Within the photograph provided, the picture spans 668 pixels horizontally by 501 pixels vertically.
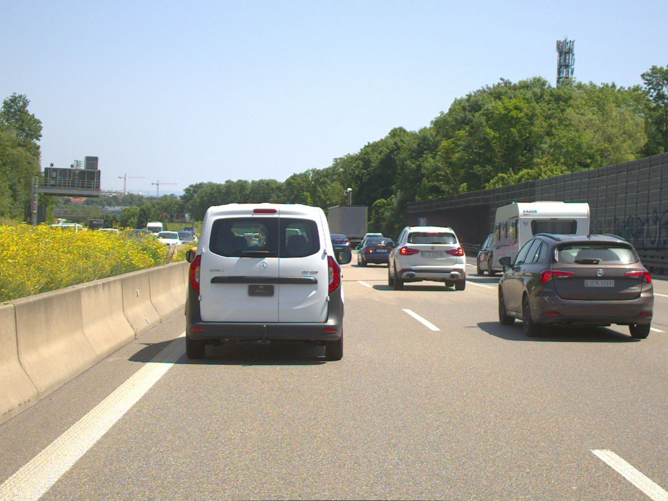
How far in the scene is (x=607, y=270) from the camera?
62.3 feet

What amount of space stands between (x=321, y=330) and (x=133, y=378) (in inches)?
80.1

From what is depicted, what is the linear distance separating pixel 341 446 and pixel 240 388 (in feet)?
12.5

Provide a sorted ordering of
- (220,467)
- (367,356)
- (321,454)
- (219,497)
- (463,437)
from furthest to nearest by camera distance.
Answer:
(367,356) > (463,437) > (321,454) > (220,467) > (219,497)

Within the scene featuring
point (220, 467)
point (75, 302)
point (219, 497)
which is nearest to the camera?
point (219, 497)

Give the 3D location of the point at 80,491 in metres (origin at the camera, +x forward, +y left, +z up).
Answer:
(8.28, 1.46, -1.39)

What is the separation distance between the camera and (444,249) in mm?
36291

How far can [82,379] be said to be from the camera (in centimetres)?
1384

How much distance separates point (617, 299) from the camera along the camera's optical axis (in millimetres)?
19006

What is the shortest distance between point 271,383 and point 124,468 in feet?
17.1

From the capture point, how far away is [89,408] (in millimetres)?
12019

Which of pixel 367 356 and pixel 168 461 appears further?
pixel 367 356

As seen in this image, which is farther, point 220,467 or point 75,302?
point 75,302

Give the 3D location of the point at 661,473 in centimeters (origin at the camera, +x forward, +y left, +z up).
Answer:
(909, -208, -141)

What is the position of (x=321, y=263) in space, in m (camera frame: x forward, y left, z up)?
(15.16, 0.13, -0.13)

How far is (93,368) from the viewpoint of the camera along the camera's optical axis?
572 inches

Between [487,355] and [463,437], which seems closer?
[463,437]

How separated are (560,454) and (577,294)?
9.40 meters

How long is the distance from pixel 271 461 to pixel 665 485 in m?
2.53

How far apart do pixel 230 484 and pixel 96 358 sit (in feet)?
21.9

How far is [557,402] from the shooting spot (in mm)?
12849

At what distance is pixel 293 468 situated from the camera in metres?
9.19

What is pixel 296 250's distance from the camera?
49.6ft
